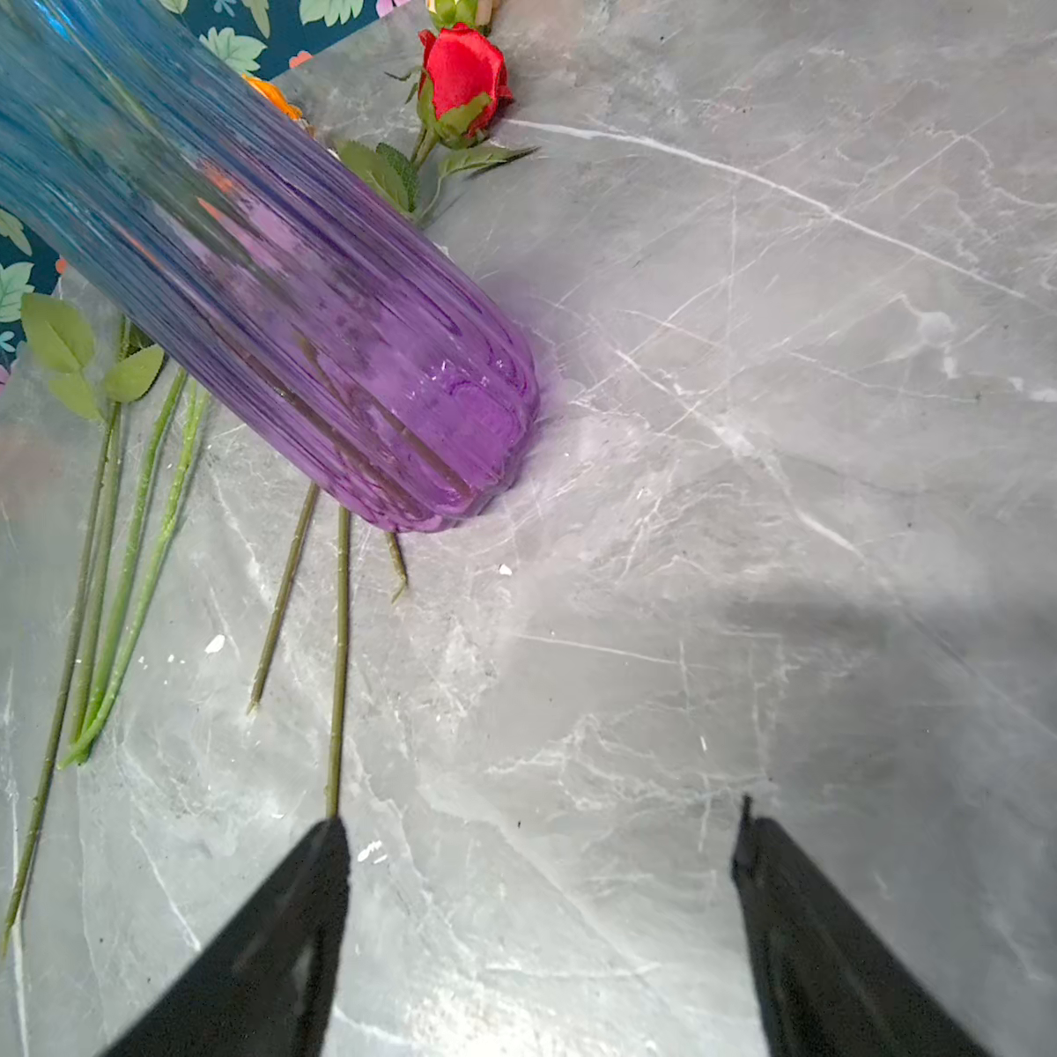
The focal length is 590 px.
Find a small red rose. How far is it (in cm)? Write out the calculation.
Location: (461, 56)
Edge pixels: (429, 85), (505, 70)
Size in the image = sqrt((505 - 429)^2 + (85 - 70)^2) = 77 px
Actual size ≈ 4.6 cm
Distance = focal length * actual size / size in the image = 590 * 4.6 / 77 = 35.2 cm
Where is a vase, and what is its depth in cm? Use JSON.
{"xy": [68, 104], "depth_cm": 15.3}
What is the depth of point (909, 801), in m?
0.16
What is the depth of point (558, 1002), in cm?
18.1
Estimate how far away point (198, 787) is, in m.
0.28
